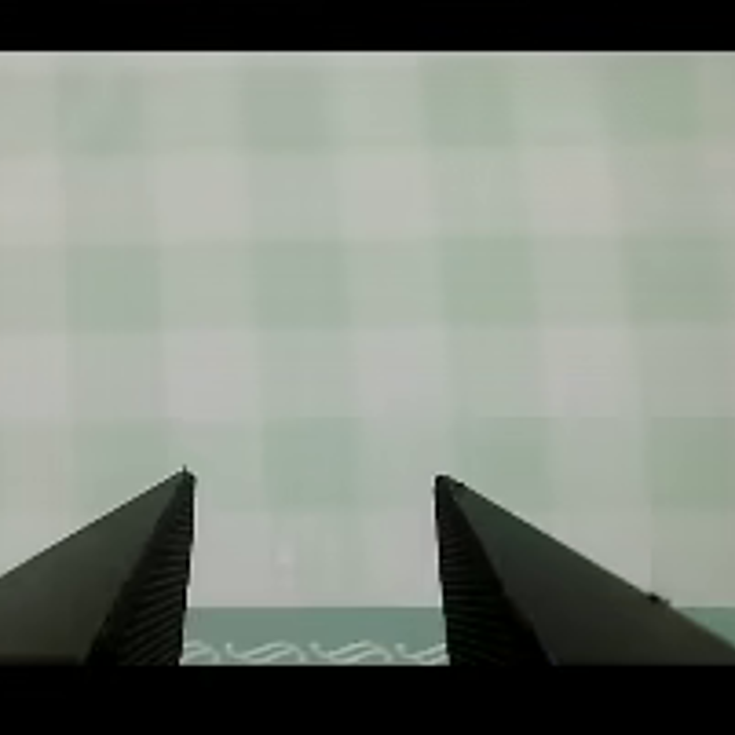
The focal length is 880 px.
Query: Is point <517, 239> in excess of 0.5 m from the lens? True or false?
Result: False
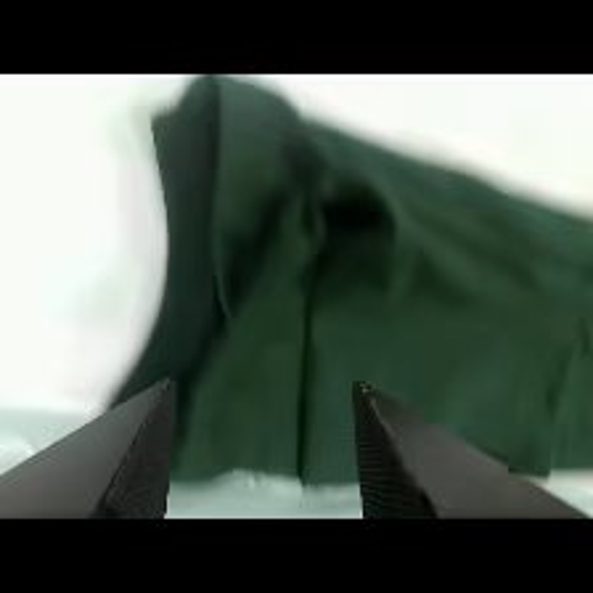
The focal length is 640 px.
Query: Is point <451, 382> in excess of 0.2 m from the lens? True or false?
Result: True
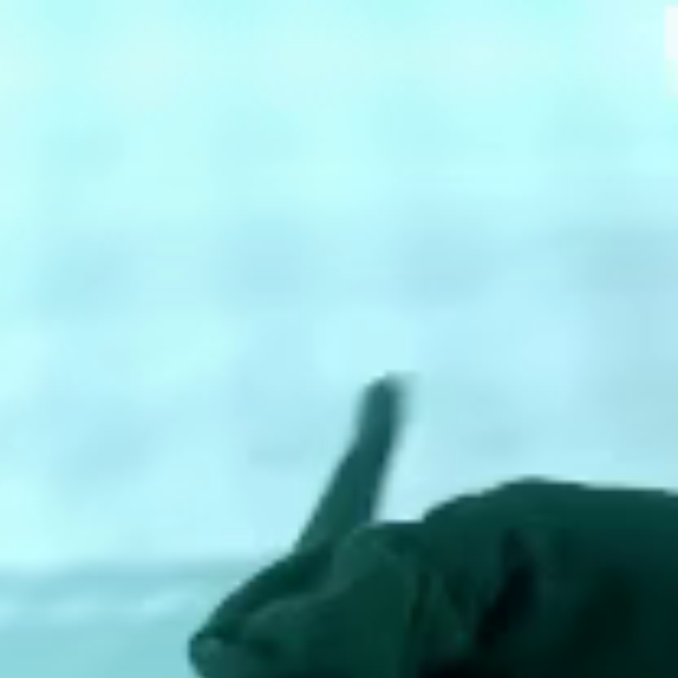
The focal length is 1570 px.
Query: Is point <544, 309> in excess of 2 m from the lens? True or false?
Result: False
